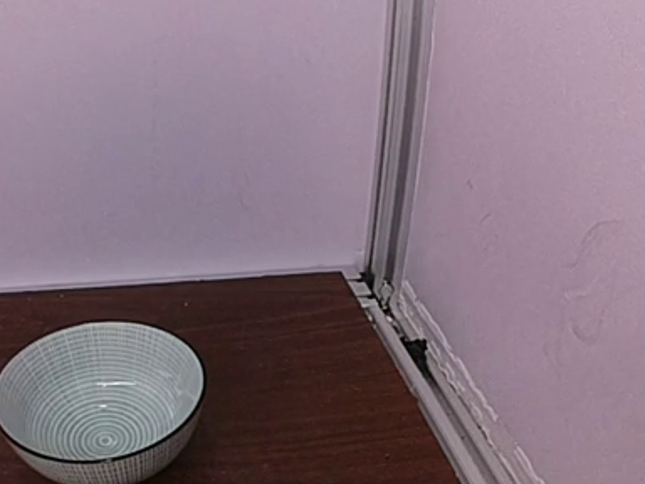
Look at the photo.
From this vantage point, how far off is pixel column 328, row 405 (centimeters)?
35.6 centimeters.
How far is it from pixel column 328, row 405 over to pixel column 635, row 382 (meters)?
0.189 meters.
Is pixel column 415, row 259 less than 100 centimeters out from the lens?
Yes.
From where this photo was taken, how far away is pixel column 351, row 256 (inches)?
20.9 inches.
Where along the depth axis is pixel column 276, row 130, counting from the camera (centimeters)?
46.4 centimeters.
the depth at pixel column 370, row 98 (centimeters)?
47.3 centimeters.
